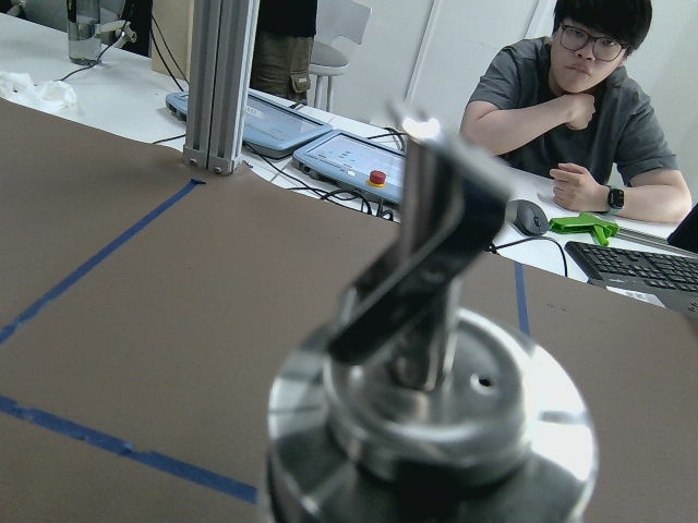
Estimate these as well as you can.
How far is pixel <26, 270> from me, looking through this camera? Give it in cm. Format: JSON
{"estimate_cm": 41.6}
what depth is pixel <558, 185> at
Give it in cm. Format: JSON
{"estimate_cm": 110.6}
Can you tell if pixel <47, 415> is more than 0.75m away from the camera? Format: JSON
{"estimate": false}
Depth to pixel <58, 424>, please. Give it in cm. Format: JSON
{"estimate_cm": 31.0}
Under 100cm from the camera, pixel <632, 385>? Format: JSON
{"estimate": true}
